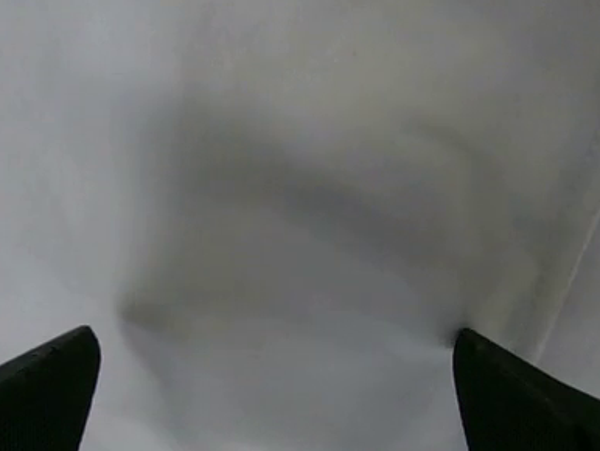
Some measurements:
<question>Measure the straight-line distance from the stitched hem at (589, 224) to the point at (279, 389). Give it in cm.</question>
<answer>9.0 cm</answer>
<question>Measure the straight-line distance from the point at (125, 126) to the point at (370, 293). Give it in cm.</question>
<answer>7.0 cm</answer>
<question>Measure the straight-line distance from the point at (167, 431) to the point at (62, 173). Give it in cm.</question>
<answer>8.4 cm</answer>
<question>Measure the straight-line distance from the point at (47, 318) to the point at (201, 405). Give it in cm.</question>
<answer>4.9 cm</answer>
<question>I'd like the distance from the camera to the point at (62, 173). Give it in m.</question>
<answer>0.142 m</answer>
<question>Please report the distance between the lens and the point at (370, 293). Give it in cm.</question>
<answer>15.1 cm</answer>
